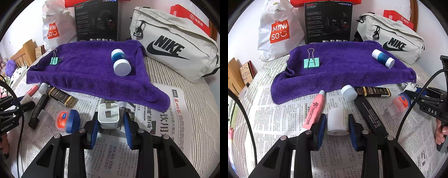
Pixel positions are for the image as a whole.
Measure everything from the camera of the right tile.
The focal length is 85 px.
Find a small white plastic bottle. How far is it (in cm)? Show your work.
Position in the image: (337, 121)
Edge pixels: (327, 121), (348, 122)
Apparent span = √((348 − 327)² + (122 − 121)²) = 21 px
Physical span ≈ 2.6 cm
Distance from the camera = focal length × physical span / apparent span = 85 × 2.6 / 21 = 10.5 cm
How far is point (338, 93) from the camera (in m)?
0.160
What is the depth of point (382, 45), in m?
0.288
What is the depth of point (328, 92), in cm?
16.0
